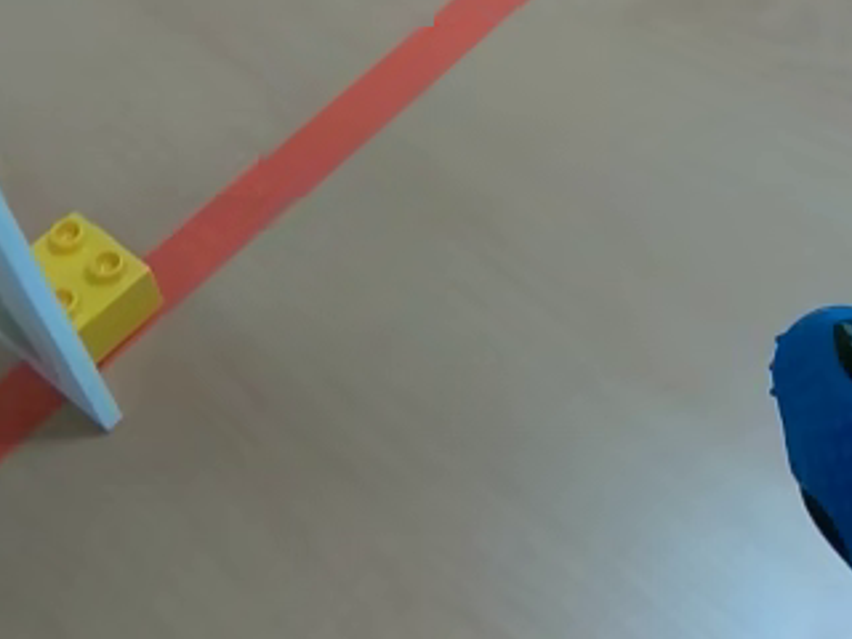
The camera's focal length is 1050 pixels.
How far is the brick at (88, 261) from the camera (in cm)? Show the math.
Real size ≈ 3.8 cm
Edge pixels: (63, 220), (132, 330)
Size in the image = √((132 − 63)² + (330 − 220)²) = 130 px
Depth = focal length × real size / size in the image = 1050 × 3.8 / 130 = 30.7 cm
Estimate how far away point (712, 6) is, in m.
0.369
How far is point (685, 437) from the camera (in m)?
0.288
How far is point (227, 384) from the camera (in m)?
0.298
